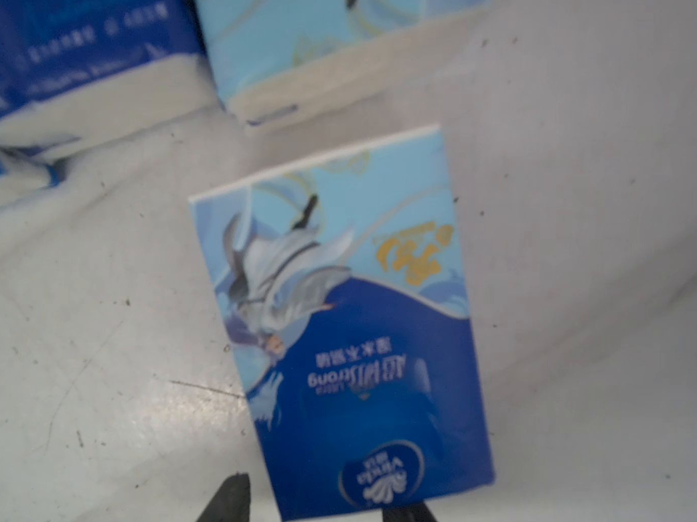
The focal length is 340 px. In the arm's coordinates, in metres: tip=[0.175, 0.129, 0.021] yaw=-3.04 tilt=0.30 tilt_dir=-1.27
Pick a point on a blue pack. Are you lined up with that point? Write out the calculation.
Blue pack: at (342, 321)
Where the gripper would land: (322, 463)
Gap right in the picture ≈ 0.005 m
Gap up in the picture ≈ 0.051 m
Picture right, in the arm's axes = (cos(yaw), sin(yaw)) = (cos(-3.04), sin(-3.04)) = (-0.995, -0.101)
Picture up, in the arm's axes = (-sin(yaw), cos(yaw)) = (0.101, -0.995)
Move = gap right × picture right + gap up × picture up = 0.005 × (-0.995, -0.101) + 0.051 × (0.101, -0.995) = (0.000, -0.051) m
Target = tip + move = (0.175, 0.129) + (0.000, -0.051) = (0.175, 0.078) m
Length of the move = √(0.000² + (-0.051)²) = 0.051 m
Lined up (within 0.02 m)? 0.051 ≥ 0.02, so no
